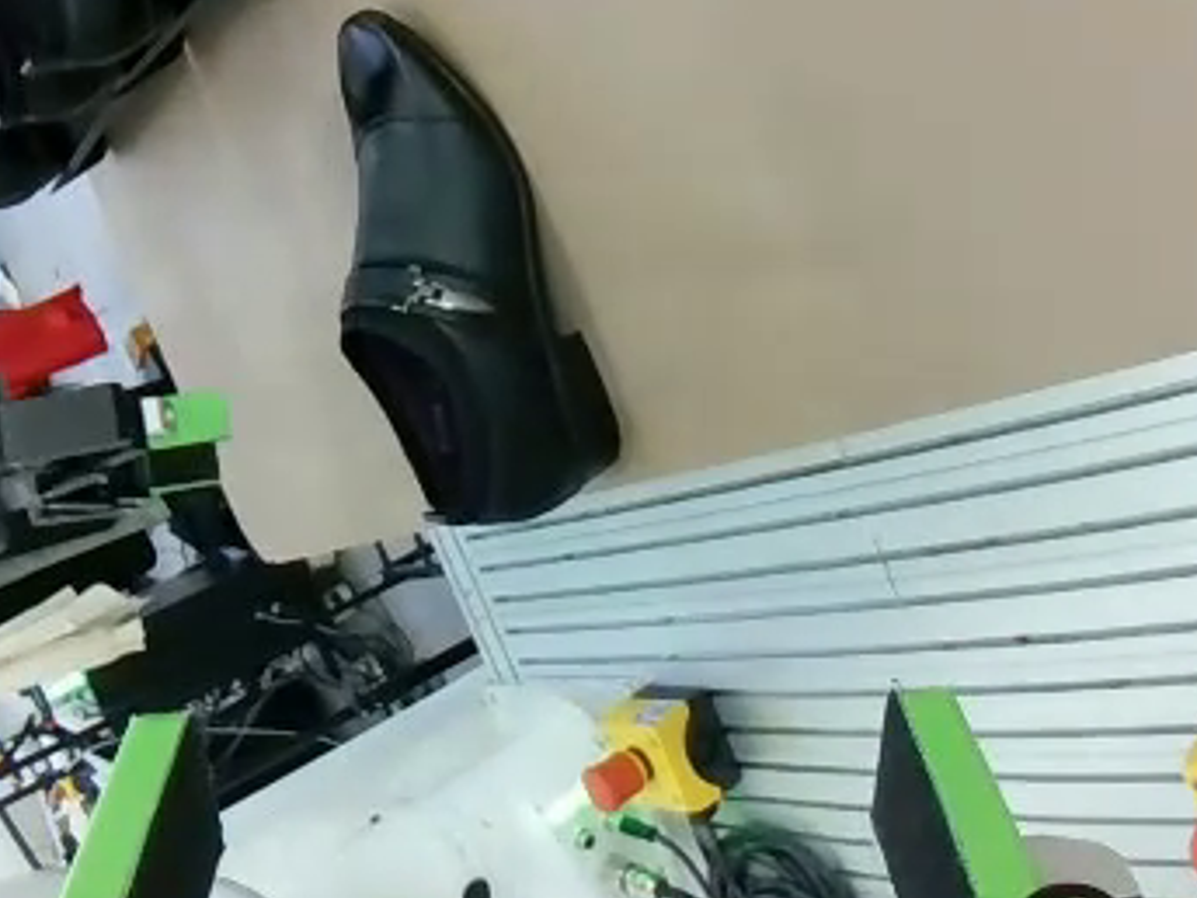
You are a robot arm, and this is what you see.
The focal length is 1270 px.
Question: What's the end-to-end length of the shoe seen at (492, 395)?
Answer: approx. 272 millimeters

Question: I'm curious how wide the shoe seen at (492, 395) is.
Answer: approx. 99 millimeters

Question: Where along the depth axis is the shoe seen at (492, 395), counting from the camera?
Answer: approx. 595 millimeters

